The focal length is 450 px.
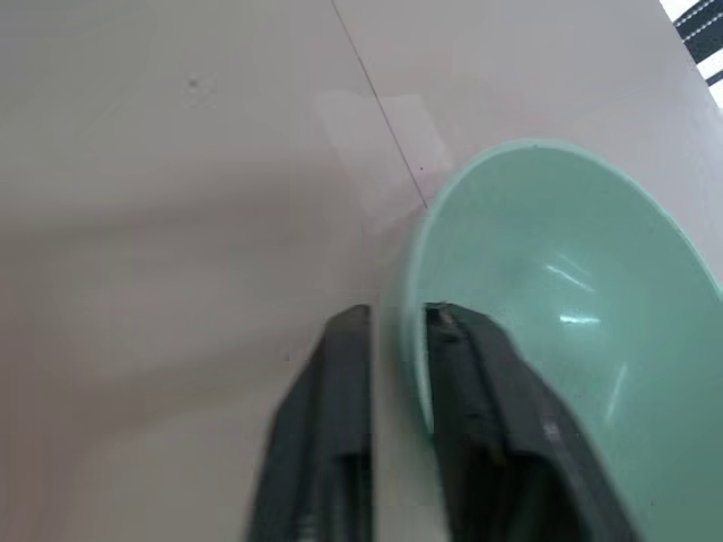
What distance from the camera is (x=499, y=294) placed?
0.159 m

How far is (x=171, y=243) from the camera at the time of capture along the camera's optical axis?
0.135 m

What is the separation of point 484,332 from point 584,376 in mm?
114

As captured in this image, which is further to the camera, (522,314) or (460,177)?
(522,314)

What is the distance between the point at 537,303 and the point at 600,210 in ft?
0.131

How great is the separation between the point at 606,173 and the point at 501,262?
45 millimetres

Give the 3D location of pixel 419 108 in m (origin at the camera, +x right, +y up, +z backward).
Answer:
(0.031, 0.077, -0.212)

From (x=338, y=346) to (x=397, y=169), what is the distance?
13.0 cm

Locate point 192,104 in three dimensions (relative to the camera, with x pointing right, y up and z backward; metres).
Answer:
(-0.056, 0.058, -0.154)

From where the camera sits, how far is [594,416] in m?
0.164

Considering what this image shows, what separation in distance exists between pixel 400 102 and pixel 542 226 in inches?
3.58

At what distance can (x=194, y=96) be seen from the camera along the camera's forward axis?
6.11 inches

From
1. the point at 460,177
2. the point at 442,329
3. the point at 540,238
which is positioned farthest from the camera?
the point at 540,238

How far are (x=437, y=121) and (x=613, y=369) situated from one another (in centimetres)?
13.3

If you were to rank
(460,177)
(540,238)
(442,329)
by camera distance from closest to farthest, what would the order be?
(442,329), (460,177), (540,238)

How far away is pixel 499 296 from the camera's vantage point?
0.159 metres

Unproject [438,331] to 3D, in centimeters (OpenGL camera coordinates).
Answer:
(1.6, -1.1, -8.3)

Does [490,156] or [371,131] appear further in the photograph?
[371,131]

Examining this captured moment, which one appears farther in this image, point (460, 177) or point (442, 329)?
point (460, 177)

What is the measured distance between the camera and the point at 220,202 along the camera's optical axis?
0.147 m

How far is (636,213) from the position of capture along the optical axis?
156 millimetres

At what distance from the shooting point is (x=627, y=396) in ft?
0.534

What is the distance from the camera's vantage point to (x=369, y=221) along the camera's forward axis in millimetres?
175
